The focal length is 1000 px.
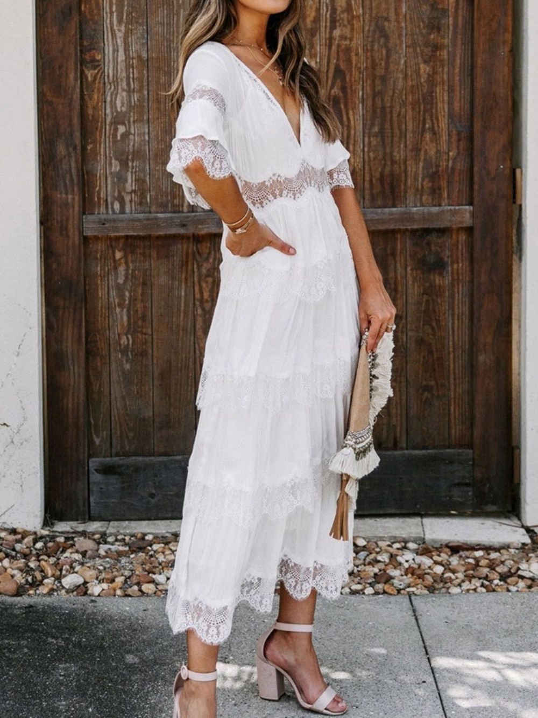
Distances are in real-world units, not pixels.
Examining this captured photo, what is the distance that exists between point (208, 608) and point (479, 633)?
1.16 metres

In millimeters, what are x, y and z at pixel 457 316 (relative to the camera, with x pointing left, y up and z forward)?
(-772, 174, 4102)

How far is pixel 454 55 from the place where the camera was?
397 cm

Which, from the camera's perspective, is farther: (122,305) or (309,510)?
(122,305)

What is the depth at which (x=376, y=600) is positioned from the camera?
3477mm

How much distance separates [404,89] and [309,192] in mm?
1675

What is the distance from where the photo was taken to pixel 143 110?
397 cm

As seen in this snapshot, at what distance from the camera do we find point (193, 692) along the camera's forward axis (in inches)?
97.8

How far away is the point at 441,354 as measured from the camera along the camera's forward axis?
4.12 m

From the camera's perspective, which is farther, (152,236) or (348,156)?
(152,236)

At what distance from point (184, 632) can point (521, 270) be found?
1957 mm

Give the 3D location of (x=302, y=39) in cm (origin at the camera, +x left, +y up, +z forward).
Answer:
(-9, 85, 265)

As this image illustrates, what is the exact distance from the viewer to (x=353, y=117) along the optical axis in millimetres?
3994

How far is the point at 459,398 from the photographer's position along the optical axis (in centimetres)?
415

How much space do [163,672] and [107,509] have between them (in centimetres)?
129

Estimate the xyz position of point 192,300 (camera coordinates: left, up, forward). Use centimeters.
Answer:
(31, 24, 407)

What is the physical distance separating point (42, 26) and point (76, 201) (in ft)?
2.25

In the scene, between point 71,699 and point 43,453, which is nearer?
point 71,699

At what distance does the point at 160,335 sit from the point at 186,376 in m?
0.20

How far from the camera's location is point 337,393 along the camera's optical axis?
8.43ft

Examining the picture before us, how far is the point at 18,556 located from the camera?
3826mm
